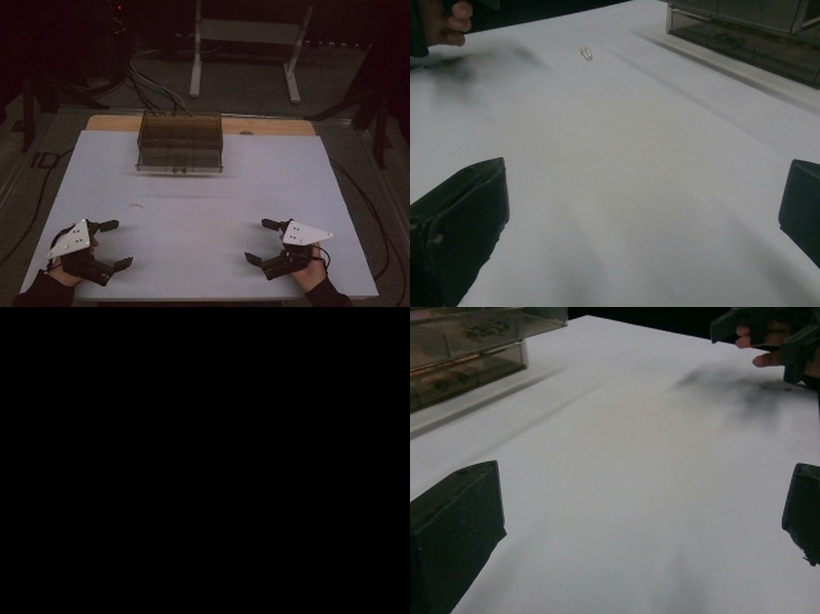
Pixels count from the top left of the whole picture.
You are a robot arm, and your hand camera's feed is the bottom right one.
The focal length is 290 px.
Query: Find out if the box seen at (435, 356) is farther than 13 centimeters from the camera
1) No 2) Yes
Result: 2
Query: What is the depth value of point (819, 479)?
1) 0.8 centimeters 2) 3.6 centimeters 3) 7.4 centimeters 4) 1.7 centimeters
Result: 3
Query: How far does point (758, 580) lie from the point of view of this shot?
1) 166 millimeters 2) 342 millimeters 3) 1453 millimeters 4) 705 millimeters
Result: 1
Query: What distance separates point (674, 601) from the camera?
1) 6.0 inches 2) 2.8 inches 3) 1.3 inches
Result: 1
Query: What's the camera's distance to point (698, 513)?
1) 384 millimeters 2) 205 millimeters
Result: 2
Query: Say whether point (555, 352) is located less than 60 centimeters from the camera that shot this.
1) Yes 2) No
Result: 1
